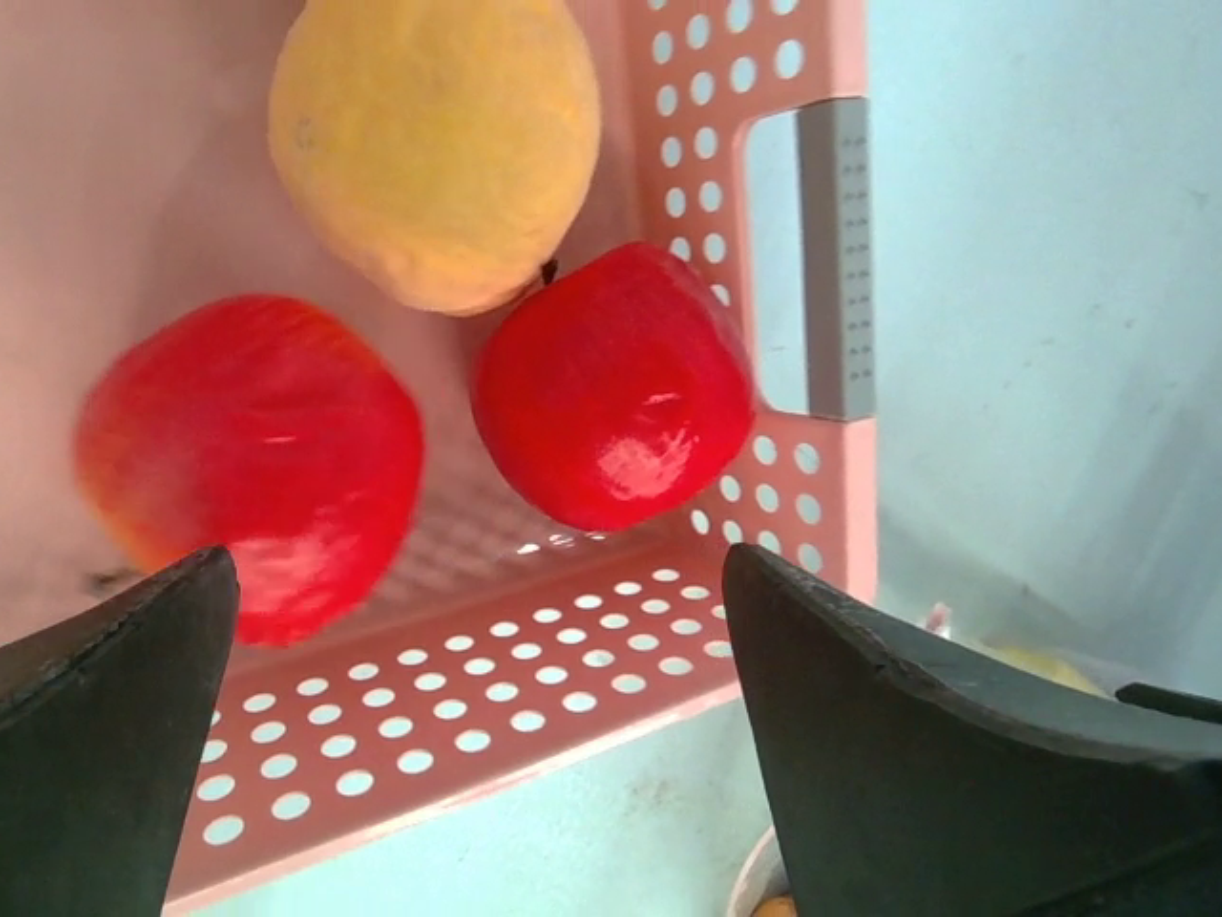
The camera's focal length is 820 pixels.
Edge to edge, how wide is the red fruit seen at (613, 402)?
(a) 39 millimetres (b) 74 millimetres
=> b
